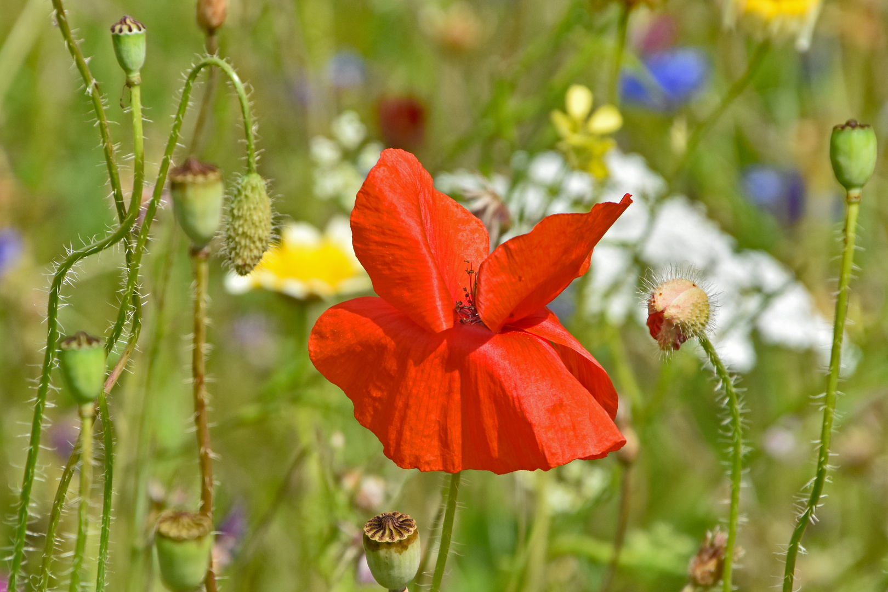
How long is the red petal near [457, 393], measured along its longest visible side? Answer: 5.4 centimetres.
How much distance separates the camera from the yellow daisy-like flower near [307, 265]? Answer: 40.0 centimetres.
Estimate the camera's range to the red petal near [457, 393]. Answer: 22.5 centimetres.
